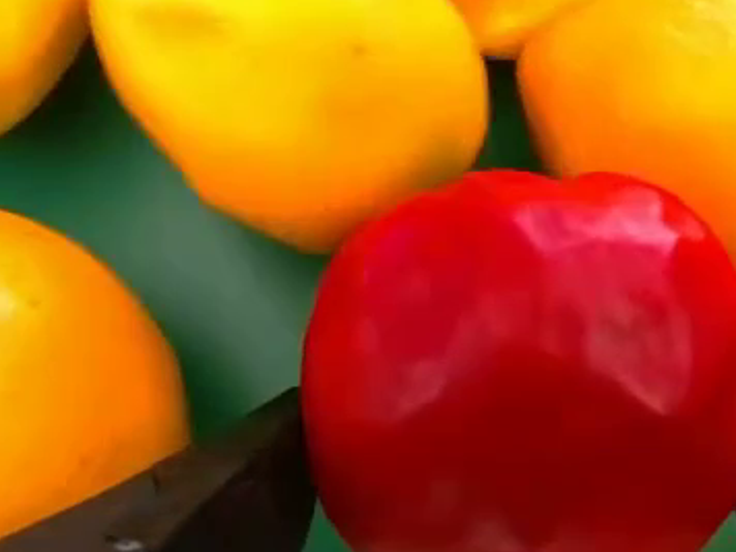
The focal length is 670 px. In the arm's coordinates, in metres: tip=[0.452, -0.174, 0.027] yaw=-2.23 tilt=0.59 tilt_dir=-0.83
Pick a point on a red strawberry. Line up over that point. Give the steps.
Red strawberry: pixel (536, 389)
Spot straight below the gripper: (530, 419)
Error right in the picture ≈ -0.006 m
Error up in the picture ≈ 0.002 m
Picture right, in the arm's axes = (cos(yaw), sin(yaw)) = (cos(-2.23), sin(-2.23)) = (-0.612, -0.790)
Picture up, in the arm's axes = (-sin(yaw), cos(yaw)) = (0.790, -0.612)
Move = error right × picture right + error up × picture up = -0.006 × (-0.612, -0.790) + 0.002 × (0.790, -0.612) = (0.005, 0.004) m
New position = tip + move = (0.452, -0.174) + (0.005, 0.004) = (0.457, -0.170) m
Length of the move = √(0.005² + 0.004²) = 0.006 m
Lined up before the move (within 0.02 m)? 0.006 < 0.02, so yes
